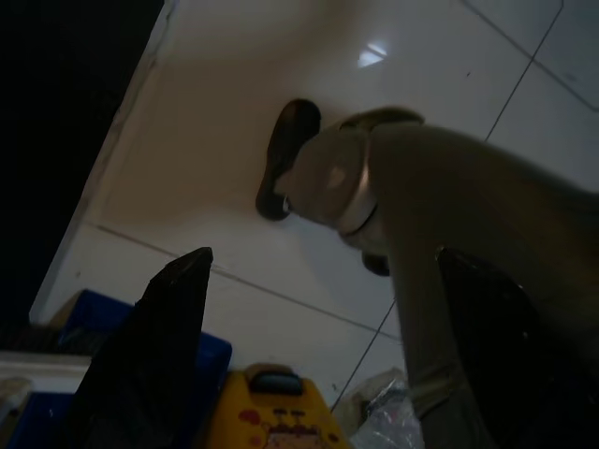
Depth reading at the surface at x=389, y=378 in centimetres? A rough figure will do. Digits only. 77
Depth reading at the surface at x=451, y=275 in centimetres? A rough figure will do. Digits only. 10
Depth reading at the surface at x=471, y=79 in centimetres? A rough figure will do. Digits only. 65
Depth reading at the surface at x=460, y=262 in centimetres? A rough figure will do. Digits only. 10
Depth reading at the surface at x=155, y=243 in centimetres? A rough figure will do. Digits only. 59
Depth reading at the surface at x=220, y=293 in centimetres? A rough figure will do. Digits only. 64
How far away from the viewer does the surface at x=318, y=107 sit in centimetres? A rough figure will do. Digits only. 58
